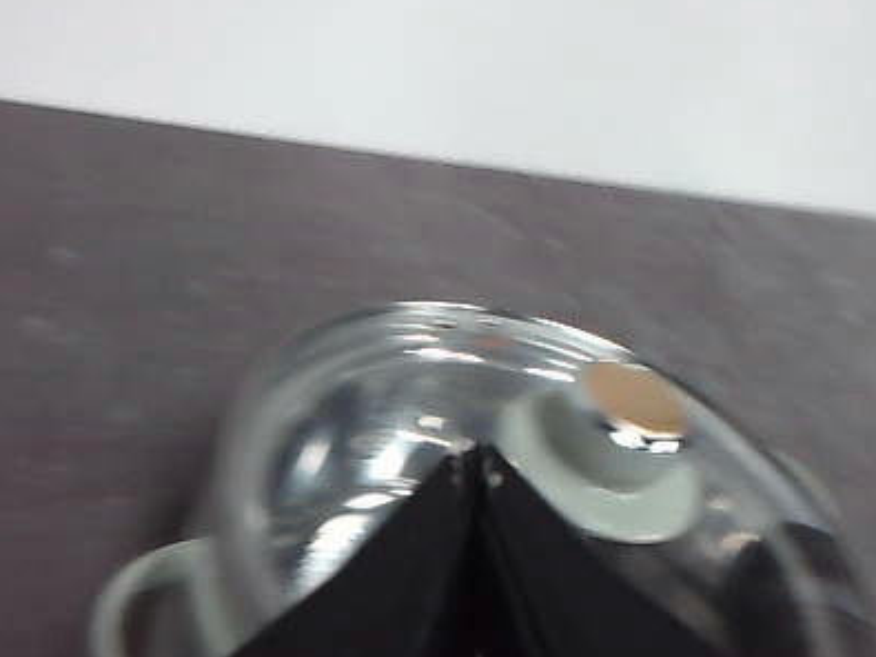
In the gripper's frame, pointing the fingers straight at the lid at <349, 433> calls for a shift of 4.9 centimeters to the left and 12.3 centimeters down.
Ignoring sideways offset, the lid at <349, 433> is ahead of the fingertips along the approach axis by 23.1 centimeters.
